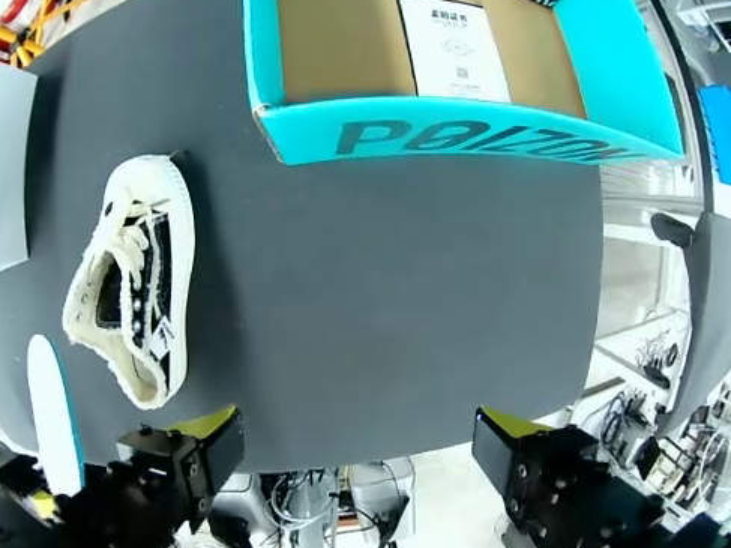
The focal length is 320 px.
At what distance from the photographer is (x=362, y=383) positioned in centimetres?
34.1

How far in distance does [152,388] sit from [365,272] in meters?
0.281

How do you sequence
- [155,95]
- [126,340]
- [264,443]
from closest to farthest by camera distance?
[126,340] < [155,95] < [264,443]

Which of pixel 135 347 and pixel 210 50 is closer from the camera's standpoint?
pixel 135 347

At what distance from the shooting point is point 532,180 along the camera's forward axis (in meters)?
0.327

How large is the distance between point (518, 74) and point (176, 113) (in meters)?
0.394

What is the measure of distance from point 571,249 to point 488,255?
0.133 meters

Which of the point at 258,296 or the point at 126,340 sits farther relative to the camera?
the point at 258,296

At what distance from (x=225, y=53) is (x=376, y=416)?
0.456 metres

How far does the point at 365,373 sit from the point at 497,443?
10.20 inches

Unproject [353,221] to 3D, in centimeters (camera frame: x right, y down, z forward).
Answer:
(-1.2, -5.2, 31.0)

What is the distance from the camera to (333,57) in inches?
10.74

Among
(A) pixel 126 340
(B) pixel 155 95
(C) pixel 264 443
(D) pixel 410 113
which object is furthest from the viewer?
(C) pixel 264 443

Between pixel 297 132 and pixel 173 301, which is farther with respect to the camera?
pixel 173 301

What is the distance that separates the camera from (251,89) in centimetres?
13.6

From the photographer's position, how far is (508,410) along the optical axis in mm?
383

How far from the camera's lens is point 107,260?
8.98 inches

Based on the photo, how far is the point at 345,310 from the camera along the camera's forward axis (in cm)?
32.4

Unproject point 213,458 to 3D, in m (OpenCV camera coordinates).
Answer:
(-0.049, 0.058, 0.080)

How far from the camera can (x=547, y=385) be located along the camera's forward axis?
15.26 inches

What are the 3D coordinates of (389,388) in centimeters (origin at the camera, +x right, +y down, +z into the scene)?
(2.8, 13.1, 34.7)

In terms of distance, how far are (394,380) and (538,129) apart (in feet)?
0.964

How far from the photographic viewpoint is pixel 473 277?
1.108 ft
